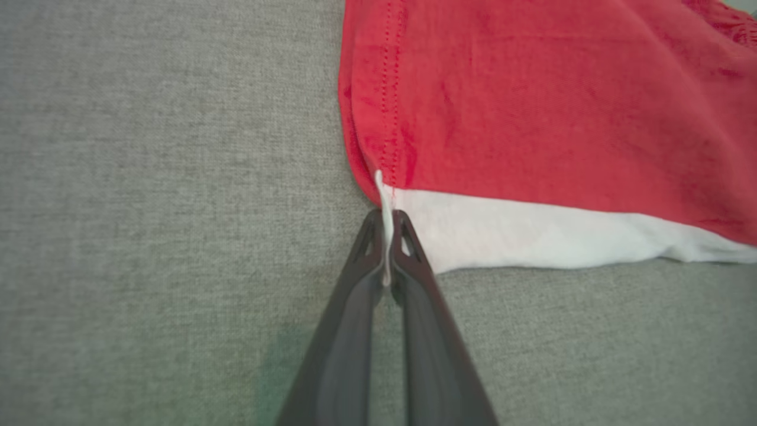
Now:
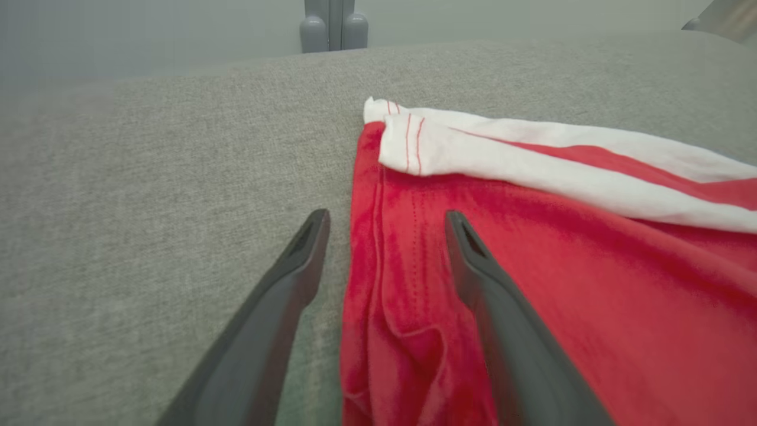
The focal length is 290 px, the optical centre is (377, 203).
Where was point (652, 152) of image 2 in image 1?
out of view
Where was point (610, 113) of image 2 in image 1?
out of view
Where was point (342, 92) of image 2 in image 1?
out of view
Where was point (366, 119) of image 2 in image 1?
out of view
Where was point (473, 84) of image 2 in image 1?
out of view
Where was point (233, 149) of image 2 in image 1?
out of view
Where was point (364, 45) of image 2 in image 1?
out of view
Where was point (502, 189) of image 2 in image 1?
out of view
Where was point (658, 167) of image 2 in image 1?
out of view
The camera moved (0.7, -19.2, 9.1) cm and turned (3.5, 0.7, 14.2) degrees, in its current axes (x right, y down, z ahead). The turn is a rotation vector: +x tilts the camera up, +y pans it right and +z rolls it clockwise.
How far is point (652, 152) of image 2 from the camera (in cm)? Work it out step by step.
Same point in image 1: out of view, so can't triangulate
Depth ≈ 13.9 cm
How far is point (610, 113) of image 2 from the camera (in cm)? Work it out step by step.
Same point in image 1: out of view, so can't triangulate
Depth ≈ 18.0 cm
